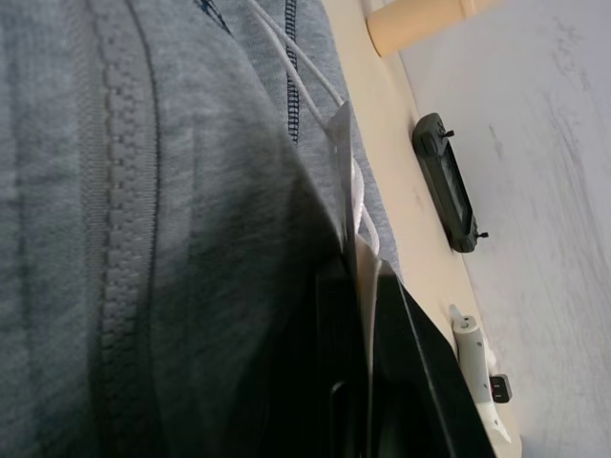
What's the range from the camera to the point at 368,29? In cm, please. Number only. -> 41.6
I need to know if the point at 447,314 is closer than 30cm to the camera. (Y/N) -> N
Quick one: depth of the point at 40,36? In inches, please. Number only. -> 2.3
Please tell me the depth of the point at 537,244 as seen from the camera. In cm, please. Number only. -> 57.3
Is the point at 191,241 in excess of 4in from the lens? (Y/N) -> N
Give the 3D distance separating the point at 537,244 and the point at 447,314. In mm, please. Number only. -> 254
